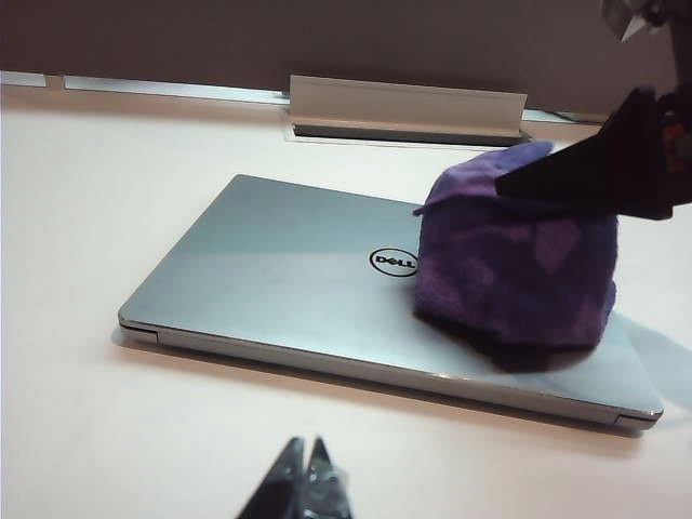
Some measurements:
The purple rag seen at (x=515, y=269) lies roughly twenty-three centimetres from the fingertips.
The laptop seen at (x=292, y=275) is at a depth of thirty-four centimetres.
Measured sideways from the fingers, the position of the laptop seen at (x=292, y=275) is four centimetres to the left.
